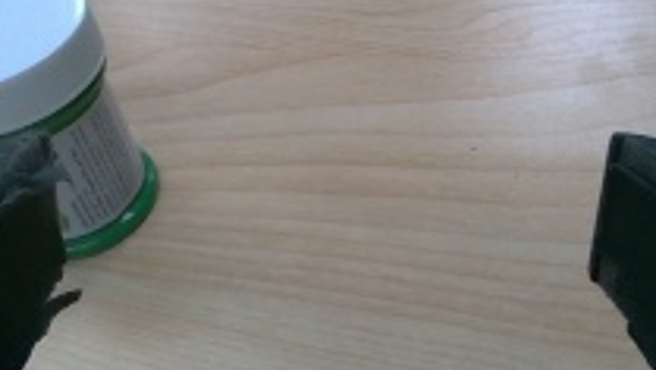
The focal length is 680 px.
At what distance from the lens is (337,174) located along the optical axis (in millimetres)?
168

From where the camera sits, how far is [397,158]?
6.66 inches

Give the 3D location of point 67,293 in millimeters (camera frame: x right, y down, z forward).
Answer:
(-59, 24, 151)

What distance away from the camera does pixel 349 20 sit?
0.696 feet

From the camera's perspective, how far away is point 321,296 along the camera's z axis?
0.145m

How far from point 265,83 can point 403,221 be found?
64mm

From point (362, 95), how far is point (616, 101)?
0.063 m

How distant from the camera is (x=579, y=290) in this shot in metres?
0.139

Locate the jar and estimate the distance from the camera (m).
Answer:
(36,114), 0.131 m

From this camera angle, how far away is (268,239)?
15.7 cm

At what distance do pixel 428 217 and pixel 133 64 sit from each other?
0.110 metres

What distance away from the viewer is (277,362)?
0.136 m

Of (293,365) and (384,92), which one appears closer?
(293,365)

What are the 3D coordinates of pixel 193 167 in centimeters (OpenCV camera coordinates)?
(-3.5, -0.5, 17.6)

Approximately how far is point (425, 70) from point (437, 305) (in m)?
0.075

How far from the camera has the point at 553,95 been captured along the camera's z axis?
0.582 feet

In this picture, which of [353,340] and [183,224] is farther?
[183,224]

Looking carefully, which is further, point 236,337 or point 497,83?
point 497,83
